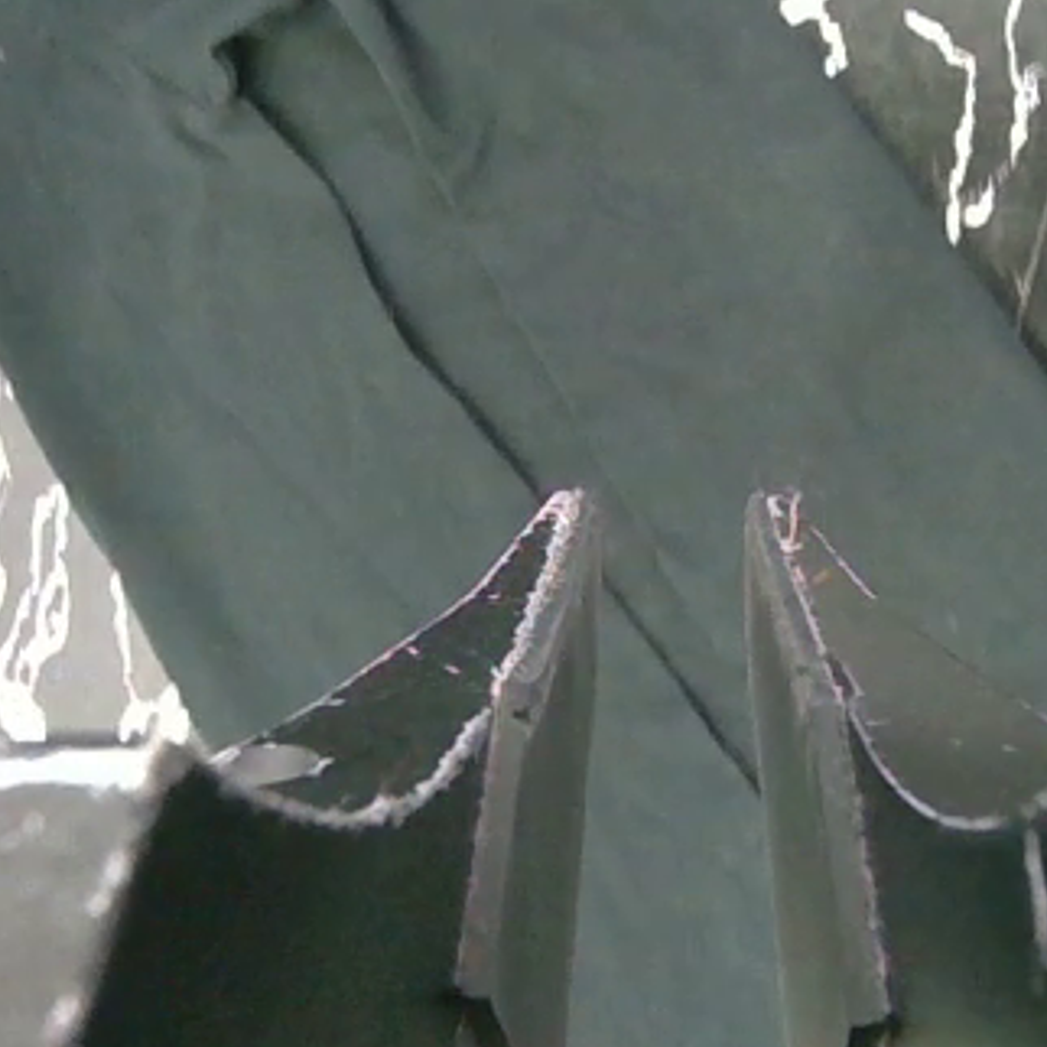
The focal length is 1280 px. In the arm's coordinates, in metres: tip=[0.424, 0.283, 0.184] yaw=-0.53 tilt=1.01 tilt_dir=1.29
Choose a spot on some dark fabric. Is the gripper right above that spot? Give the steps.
Dark fabric: pixel (385, 183)
Where the gripper would land: (930, 504)
Gap right in the picture: about -0.152 m
Gap up in the picture: about 0.091 m
Picture right, in the arm's axes = (cos(yaw), sin(yaw)) = (cos(-0.53), sin(-0.53)) = (0.863, -0.506)
Picture up, in the arm's axes = (-sin(yaw), cos(yaw)) = (0.506, 0.863)
Move = gap right * picture right + gap up * picture up = -0.152 * (0.863, -0.506) + 0.091 * (0.506, 0.863) = (-0.085, 0.155) m
Goal = tip + move = (0.424, 0.283) + (-0.085, 0.155) = (0.339, 0.438) m
Length of the move = sqrt((-0.085)^2 + 0.155^2) = 0.177 m
Lined up (within 0.02 m)? 0.177 >= 0.02, so no
